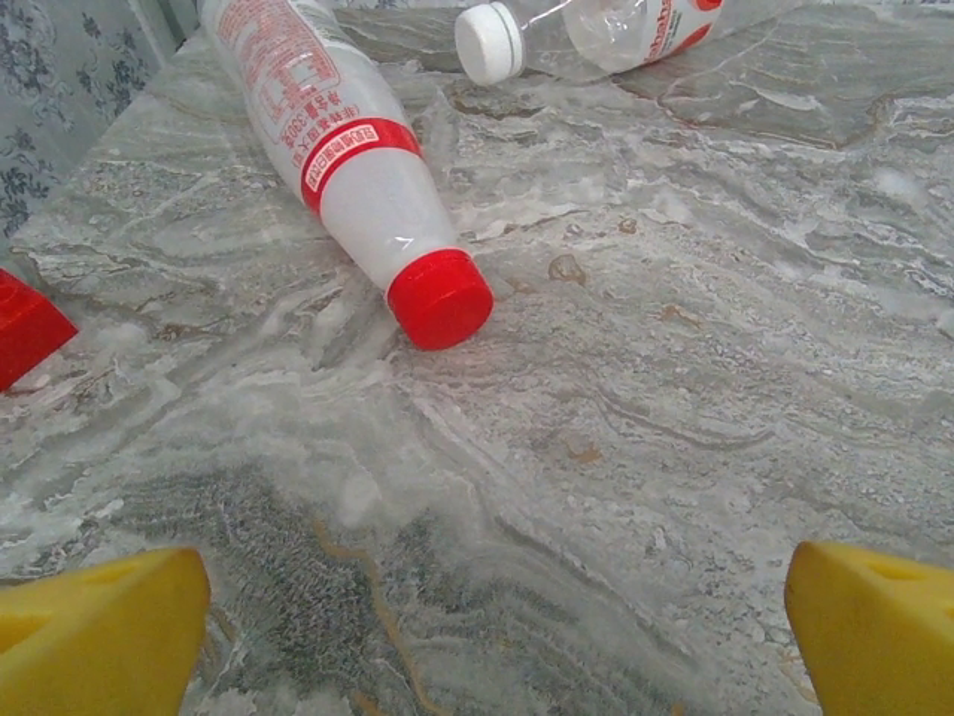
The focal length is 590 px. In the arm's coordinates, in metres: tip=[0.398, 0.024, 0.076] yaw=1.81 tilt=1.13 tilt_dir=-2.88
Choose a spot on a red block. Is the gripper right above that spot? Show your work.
Red block: pixel (23, 330)
Spot straight below the gripper: (502, 662)
Error right in the image ~ -0.161 m
Error up in the image ~ 0.099 m
Image right, in the arm's axes = (cos(yaw), sin(yaw)) = (cos(1.81), sin(1.81)) = (-0.237, 0.972)
Image up, in the arm's axes = (-sin(yaw), cos(yaw)) = (-0.972, -0.237)
Move = error right * image right + error up * image up = -0.161 * (-0.237, 0.972) + 0.099 * (-0.972, -0.237) = (-0.058, -0.180) m
New position = tip + move = (0.398, 0.024) + (-0.058, -0.180) = (0.340, -0.156) m
Length of the move = sqrt((-0.058)**2 + (-0.180)**2) = 0.189 m
Lined up (within 0.02 m)? 0.189 >= 0.02, so no
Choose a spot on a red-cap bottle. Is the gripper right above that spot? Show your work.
Red-cap bottle: pixel (345, 149)
Spot straight below the gripper: (502, 662)
Error right in the image ~ -0.050 m
Error up in the image ~ 0.143 m
Image right, in the arm's axes = (cos(yaw), sin(yaw)) = (cos(1.81), sin(1.81)) = (-0.237, 0.972)
Image up, in the arm's axes = (-sin(yaw), cos(yaw)) = (-0.972, -0.237)
Move = error right * image right + error up * image up = -0.050 * (-0.237, 0.972) + 0.143 * (-0.972, -0.237) = (-0.127, -0.082) m
New position = tip + move = (0.398, 0.024) + (-0.127, -0.082) = (0.271, -0.058) m
Length of the move = sqrt((-0.127)**2 + (-0.082)**2) = 0.151 m
Lined up (within 0.02 m)? 0.151 >= 0.02, so no
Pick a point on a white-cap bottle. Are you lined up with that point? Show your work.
White-cap bottle: pixel (596, 30)
Spot straight below the gripper: (502, 662)
Error right in the image ~ 0.046 m
Error up in the image ~ 0.252 m
Image right, in the arm's axes = (cos(yaw), sin(yaw)) = (cos(1.81), sin(1.81)) = (-0.237, 0.972)
Image up, in the arm's axes = (-sin(yaw), cos(yaw)) = (-0.972, -0.237)
Move = error right * image right + error up * image up = 0.046 * (-0.237, 0.972) + 0.252 * (-0.972, -0.237) = (-0.256, -0.015) m
New position = tip + move = (0.398, 0.024) + (-0.256, -0.015) = (0.142, 0.009) m
Length of the move = sqrt((-0.256)**2 + (-0.015)**2) = 0.256 m
Lined up (within 0.02 m)? 0.256 >= 0.02, so no
